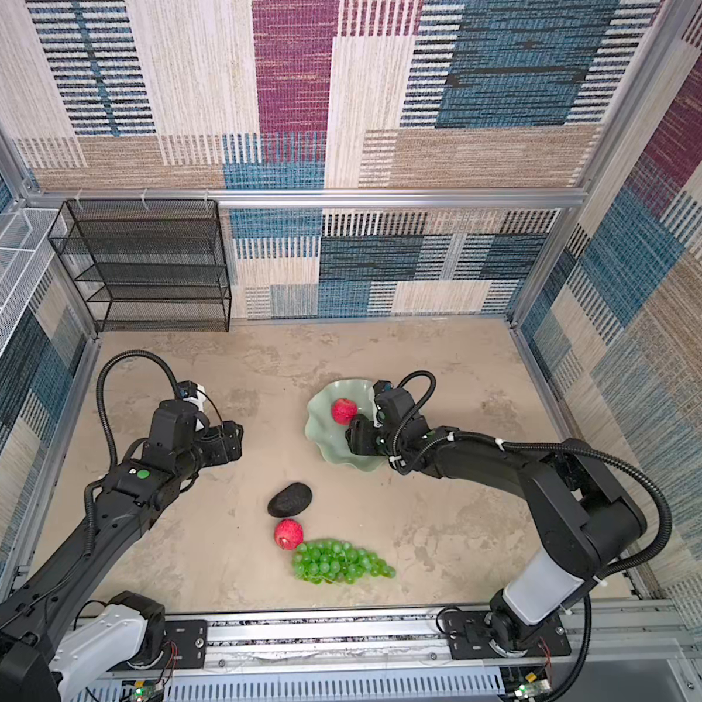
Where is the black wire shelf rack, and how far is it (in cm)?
(137, 265), 112.2 cm
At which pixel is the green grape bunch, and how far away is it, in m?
(316, 561), 0.802 m
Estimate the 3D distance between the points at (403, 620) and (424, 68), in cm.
97.9
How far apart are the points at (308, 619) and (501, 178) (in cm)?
97.1
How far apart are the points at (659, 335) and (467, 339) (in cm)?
44.2
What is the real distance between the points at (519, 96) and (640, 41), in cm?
19.8
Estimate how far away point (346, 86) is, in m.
0.808
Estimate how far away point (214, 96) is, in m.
0.815
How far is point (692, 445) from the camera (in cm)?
73.2
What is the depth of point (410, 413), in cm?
75.1
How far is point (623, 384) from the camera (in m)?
0.887
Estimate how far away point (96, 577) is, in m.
0.490
